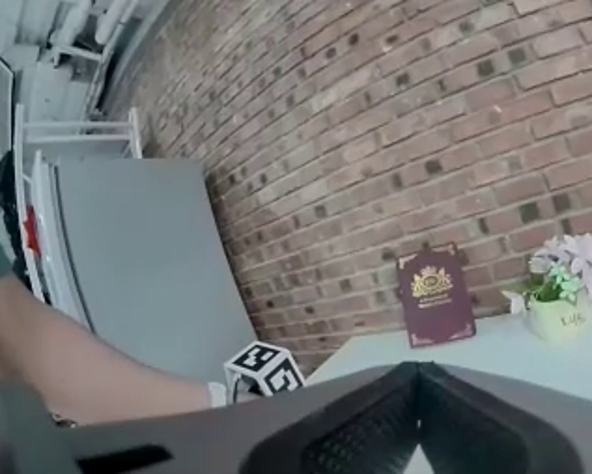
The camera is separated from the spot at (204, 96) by 115.9 cm.
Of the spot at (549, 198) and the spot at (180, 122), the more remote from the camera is the spot at (180, 122).
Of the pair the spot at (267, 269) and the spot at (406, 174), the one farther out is the spot at (267, 269).
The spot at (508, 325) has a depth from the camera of 47.8 cm.
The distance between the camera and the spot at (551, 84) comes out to 37.3 cm.
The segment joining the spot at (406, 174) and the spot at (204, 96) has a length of 93.1 cm.
